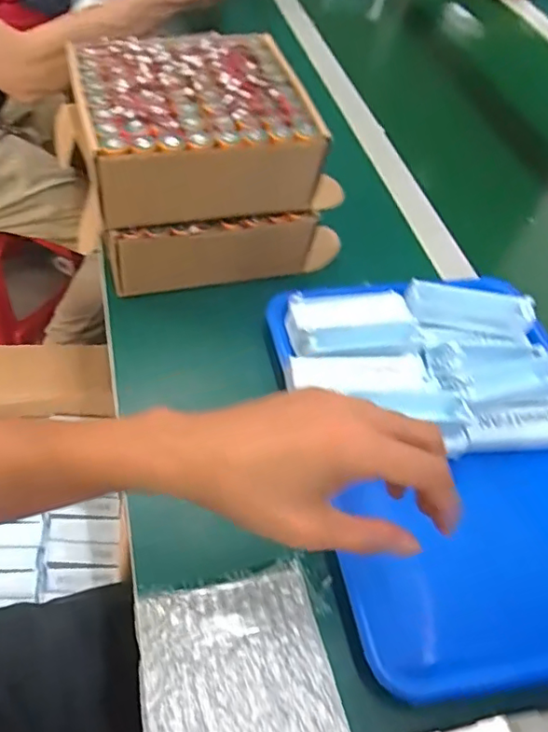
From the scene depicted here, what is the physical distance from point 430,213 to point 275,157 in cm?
143.0

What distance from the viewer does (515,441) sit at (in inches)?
18.64

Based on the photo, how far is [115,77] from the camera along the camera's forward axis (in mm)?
472

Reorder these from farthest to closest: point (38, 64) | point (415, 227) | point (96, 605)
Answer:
point (415, 227)
point (38, 64)
point (96, 605)

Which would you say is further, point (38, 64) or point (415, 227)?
point (415, 227)

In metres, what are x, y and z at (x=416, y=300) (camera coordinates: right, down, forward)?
(0.122, -0.057, 0.510)

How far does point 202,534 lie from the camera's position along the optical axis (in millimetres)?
406

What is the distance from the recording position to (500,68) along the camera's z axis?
191.4cm

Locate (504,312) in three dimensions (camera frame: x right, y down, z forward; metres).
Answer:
(0.195, -0.045, 0.510)

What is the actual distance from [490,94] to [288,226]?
73.47 inches

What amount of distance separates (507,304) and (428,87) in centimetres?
179.2

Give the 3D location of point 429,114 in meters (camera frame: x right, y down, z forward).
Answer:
(0.551, -0.916, 2.114)

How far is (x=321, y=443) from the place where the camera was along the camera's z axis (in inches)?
10.97

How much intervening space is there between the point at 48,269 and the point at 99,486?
4.652 ft

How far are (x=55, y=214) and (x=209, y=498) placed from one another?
84.9 cm

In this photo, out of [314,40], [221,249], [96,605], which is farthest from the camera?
[314,40]

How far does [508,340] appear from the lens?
520 millimetres

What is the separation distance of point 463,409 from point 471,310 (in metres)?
0.112

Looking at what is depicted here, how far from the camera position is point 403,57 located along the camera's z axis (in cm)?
188.5

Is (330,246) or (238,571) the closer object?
(238,571)

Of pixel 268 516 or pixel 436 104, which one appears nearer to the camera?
pixel 268 516

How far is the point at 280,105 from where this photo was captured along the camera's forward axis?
475 mm

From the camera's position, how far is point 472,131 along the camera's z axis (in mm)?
2168
